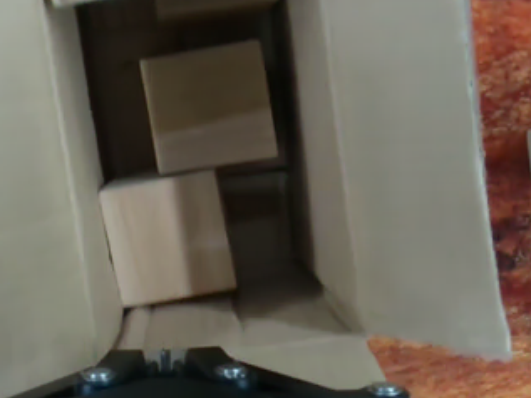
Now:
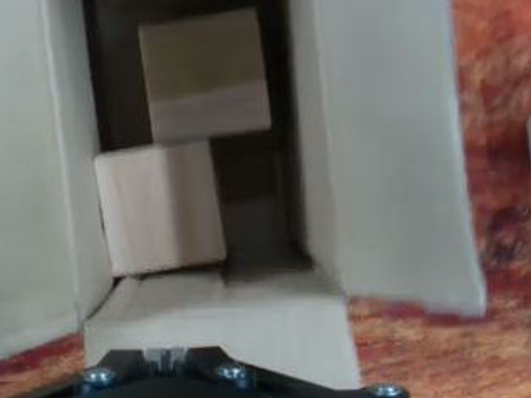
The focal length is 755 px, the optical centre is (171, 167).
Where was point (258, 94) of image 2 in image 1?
[264, 123]
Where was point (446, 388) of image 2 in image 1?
[450, 393]
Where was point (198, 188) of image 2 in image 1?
[205, 219]
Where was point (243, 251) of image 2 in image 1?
[248, 272]
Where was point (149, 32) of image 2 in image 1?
[151, 65]
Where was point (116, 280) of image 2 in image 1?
[126, 311]
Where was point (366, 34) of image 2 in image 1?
[383, 83]
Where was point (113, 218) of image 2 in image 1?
[120, 252]
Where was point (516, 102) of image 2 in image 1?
[516, 115]
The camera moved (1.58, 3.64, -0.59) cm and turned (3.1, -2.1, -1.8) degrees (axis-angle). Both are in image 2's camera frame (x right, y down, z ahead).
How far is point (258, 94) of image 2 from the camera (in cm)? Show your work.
Same point in image 1: (264, 123)
Lens distortion: small
Corrected for the turn = (264, 123) rotated by (-3.1, 2.1, 1.8) degrees = (293, 167)
Disparity in y = 167 − 94 = 73 px
Pixels from centre = 167 − 167 = 0 px
Depth = (focal length × move down − pixels from centre × move ahead) ÷ disparity = (755 × 3.64 − 0 × (-0.59)) ÷ 73 = (2748.2 − 0) ÷ 73 = 2748.2 ÷ 73 = 37.6 cm
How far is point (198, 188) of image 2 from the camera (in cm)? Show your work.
Same point in image 1: (205, 219)
Lens distortion: small
Corrected for the turn = (205, 219) rotated by (-3.1, 2.1, 1.8) degrees = (231, 262)
Disparity in y = 262 − 188 = 74 px
Pixels from centre = 262 − 167 = 95 px
Depth = (focal length × move down − pixels from centre × move ahead) ÷ disparity = (755 × 3.64 − 95 × (-0.59)) ÷ 74 = (2748.2 − (-56.05)) ÷ 74 = 2804.25 ÷ 74 = 37.9 cm
